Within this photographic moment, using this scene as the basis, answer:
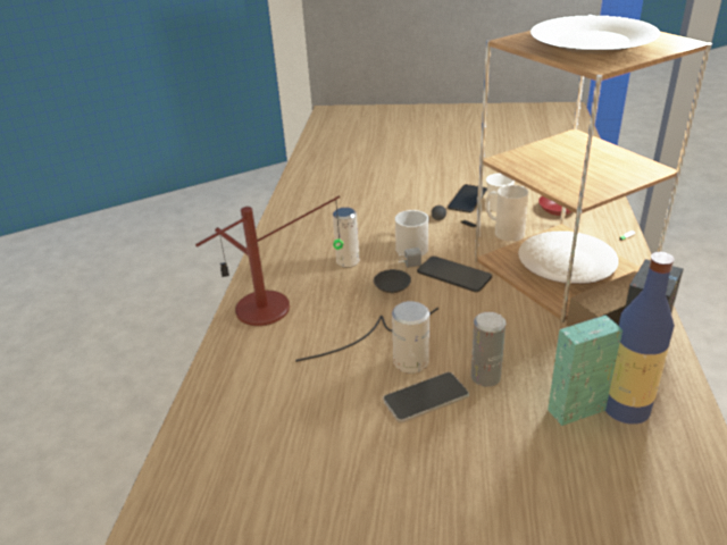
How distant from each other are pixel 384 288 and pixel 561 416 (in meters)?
0.488

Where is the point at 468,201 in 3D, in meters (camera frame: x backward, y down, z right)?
(-1.752, -0.185, 0.273)

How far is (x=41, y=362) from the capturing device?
241.8 cm

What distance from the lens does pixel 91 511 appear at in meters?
1.873

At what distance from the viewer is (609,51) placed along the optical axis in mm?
1151

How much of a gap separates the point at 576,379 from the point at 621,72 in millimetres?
498

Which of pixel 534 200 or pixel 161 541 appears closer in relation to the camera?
pixel 161 541

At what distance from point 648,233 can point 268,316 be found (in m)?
1.930

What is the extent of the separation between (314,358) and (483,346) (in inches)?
13.00

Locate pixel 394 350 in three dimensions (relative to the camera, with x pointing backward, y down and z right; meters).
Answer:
(-1.225, 0.142, 0.057)

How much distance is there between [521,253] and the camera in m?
1.499

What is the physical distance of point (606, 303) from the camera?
126.9 centimetres

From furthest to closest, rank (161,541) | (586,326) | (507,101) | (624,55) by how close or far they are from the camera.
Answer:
1. (507,101)
2. (624,55)
3. (586,326)
4. (161,541)

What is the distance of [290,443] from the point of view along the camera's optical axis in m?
1.110

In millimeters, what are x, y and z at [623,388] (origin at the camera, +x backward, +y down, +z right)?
(-1082, 186, 414)

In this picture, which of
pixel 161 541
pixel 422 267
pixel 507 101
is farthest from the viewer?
pixel 507 101

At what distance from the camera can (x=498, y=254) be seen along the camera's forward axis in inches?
60.37

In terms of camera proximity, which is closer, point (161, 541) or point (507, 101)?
point (161, 541)

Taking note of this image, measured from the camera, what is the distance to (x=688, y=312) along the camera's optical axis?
248.5 centimetres

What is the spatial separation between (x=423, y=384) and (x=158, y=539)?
504mm

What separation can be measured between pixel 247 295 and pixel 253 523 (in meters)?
0.564

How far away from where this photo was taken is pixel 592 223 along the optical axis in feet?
5.404
